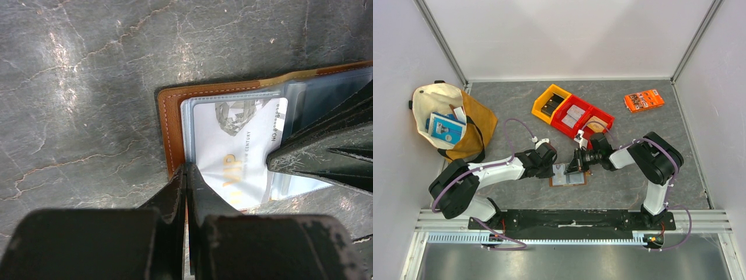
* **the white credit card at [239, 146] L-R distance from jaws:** 0.03 meters right.
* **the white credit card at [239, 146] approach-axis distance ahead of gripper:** 0.01 meters.
